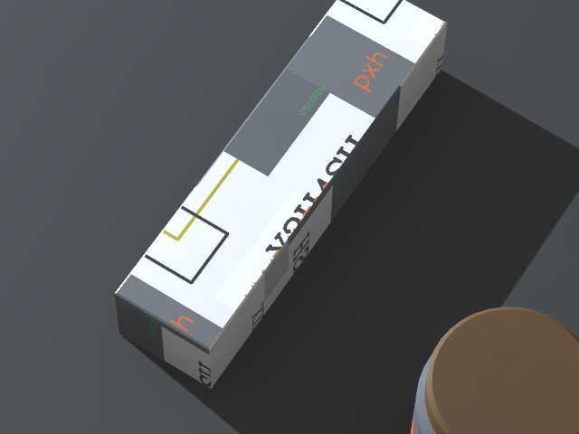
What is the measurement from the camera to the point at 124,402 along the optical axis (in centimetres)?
99.1

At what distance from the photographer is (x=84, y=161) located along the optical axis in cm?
104.5

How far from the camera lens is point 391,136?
1049mm

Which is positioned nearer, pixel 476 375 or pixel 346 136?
pixel 476 375

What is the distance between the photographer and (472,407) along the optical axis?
2.886ft

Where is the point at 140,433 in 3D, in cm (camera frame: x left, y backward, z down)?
(6.2, -98.5, 9.0)

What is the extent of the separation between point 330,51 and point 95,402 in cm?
18.2

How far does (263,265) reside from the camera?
0.98 metres

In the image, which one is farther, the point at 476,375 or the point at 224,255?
the point at 224,255

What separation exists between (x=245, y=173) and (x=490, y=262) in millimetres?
115

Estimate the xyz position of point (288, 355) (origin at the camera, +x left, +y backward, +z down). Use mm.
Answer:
(1, -1002, 59)

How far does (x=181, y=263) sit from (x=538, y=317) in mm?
161

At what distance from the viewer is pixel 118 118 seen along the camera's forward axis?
3.461ft

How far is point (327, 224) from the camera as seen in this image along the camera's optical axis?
102.9 cm

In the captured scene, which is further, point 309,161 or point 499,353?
point 309,161

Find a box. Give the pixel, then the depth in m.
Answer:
(279,183), 0.995 m

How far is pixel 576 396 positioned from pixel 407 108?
210 millimetres

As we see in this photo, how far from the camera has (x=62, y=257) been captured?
1023 millimetres
